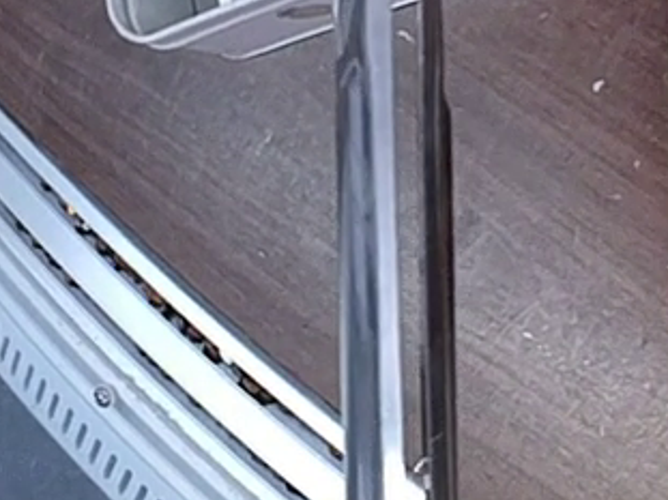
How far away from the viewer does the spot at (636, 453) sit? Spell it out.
two hundred twenty-nine millimetres

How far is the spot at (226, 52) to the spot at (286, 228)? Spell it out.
seventy millimetres

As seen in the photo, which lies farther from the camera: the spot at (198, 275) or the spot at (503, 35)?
the spot at (198, 275)

